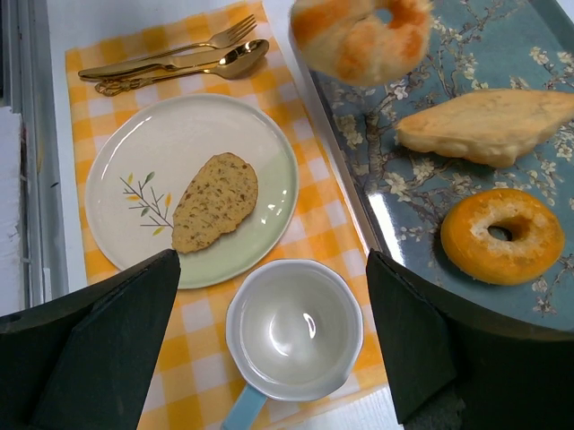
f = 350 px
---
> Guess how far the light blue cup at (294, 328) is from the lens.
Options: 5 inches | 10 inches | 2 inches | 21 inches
10 inches
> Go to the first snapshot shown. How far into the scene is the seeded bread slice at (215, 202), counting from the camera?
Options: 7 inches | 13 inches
13 inches
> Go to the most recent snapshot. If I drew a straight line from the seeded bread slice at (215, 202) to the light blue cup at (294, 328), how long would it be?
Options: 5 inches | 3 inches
5 inches
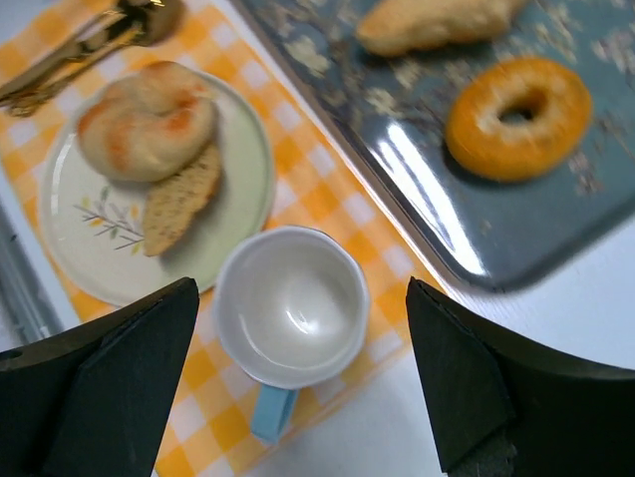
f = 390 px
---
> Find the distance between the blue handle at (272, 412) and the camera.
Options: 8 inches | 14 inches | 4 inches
8 inches
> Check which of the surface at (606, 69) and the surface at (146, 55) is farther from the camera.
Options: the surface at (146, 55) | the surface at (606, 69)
the surface at (146, 55)
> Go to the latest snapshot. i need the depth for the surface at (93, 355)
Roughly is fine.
3 inches.
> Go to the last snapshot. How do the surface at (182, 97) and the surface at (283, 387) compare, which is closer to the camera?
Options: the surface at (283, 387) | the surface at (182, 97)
the surface at (283, 387)
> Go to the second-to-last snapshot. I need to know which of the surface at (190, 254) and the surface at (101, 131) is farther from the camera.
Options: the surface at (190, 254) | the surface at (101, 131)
the surface at (101, 131)
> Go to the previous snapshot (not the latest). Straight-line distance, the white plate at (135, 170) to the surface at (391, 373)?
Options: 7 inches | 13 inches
13 inches
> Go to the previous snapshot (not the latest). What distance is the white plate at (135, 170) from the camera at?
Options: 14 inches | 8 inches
14 inches
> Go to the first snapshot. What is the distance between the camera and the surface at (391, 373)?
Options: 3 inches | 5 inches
5 inches
